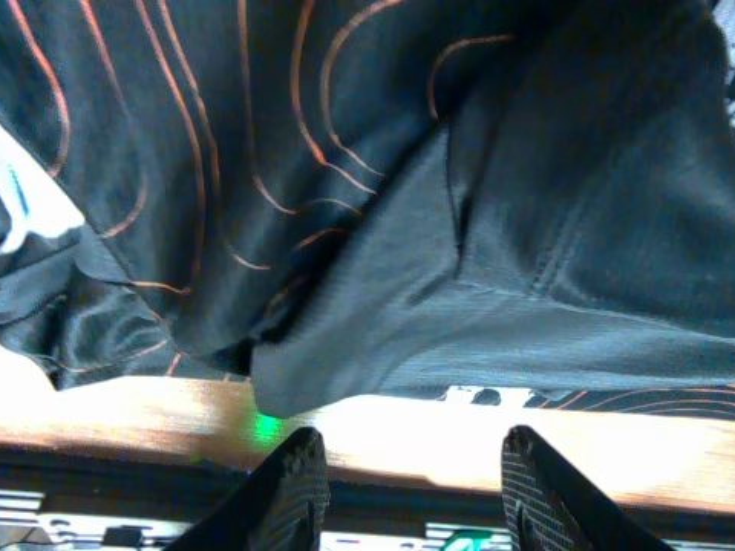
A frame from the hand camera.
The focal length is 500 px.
The range offset of the surface at (394, 415) beyond the surface at (60, 323) is thirteen centimetres.
Between the surface at (126, 498) and the surface at (77, 354), the one more in the foreground is the surface at (77, 354).
The surface at (120, 247) appears at a camera distance of seven centimetres.
